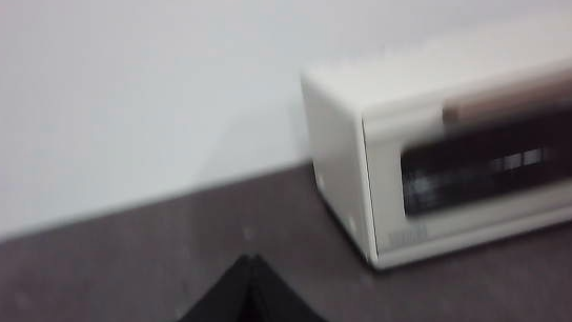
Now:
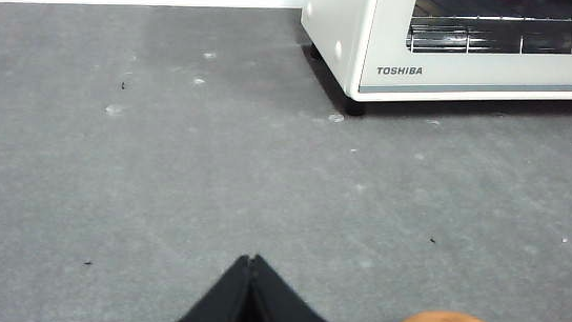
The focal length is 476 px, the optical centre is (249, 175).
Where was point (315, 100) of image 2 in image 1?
[345, 261]
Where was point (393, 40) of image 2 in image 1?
[393, 215]
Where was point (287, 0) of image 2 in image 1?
[303, 156]
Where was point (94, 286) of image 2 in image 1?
out of view
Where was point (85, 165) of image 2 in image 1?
out of view
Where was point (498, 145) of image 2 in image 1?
[514, 277]
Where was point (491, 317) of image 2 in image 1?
out of view
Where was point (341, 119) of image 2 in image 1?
[370, 279]
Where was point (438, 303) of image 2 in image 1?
out of view
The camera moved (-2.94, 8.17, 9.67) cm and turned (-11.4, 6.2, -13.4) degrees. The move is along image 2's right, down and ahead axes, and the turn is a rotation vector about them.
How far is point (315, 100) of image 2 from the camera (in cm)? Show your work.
Same point in image 1: (345, 261)
Lens distortion: small
Corrected for the turn = (345, 261) rotated by (11.4, -6.2, 13.4) degrees = (280, 179)
Parallax in y = 179 - 100 = 79 px
Pixels from centre = 179 - 175 = 4 px
Depth = (focal length * move down - pixels from centre * move ahead) / parallax = (476 * 8.17 - 4 * 9.67) / 79 = (3888.92 - 38.68) / 79 = 3850.24 / 79 = 48.7 cm
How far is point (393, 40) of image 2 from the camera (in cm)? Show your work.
Same point in image 1: (393, 215)
Lens distortion: small
Corrected for the turn = (393, 215) rotated by (11.4, -6.2, 13.4) degrees = (336, 146)
Parallax in y = 146 - 40 = 106 px
Pixels from centre = 146 - 175 = -29 px
Depth = (focal length * move down - pixels from centre * move ahead) / parallax = (476 * 8.17 - (-29) * 9.67) / 106 = (3888.92 - (-280.43)) / 106 = 4169.35 / 106 = 39.3 cm
